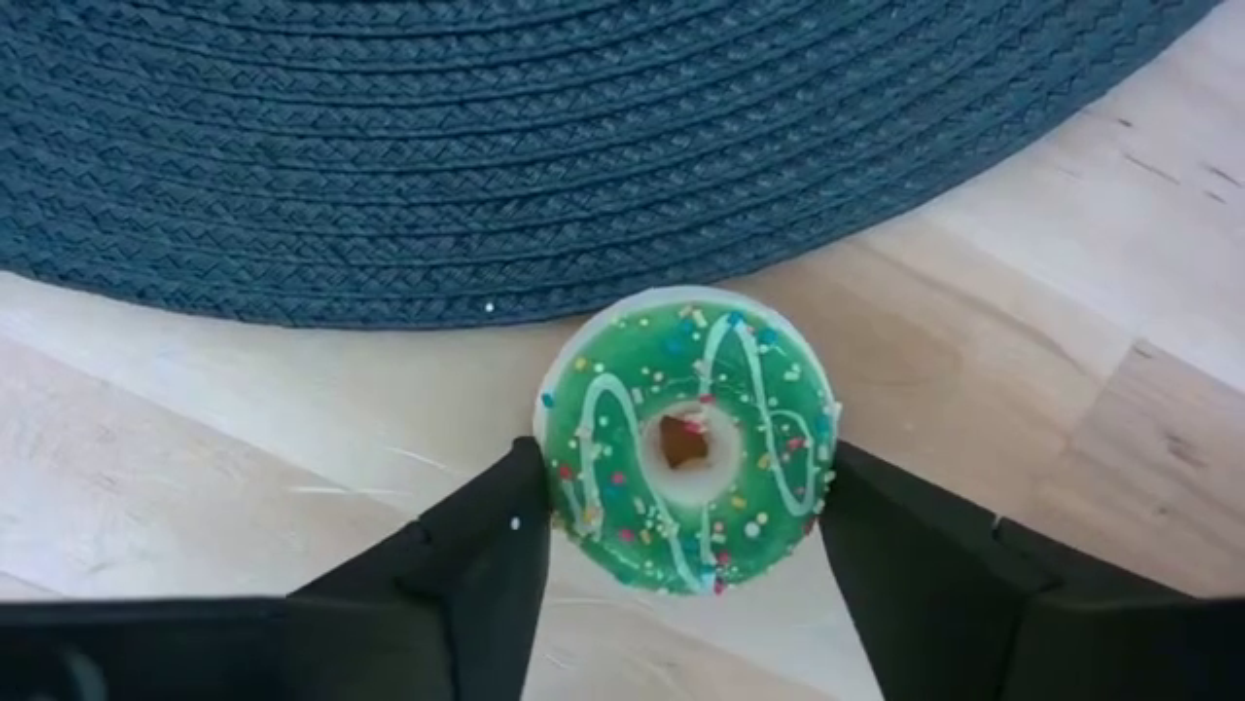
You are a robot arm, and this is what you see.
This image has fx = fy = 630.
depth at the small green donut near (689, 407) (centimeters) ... 9.4
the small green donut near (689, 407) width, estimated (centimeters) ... 4.5
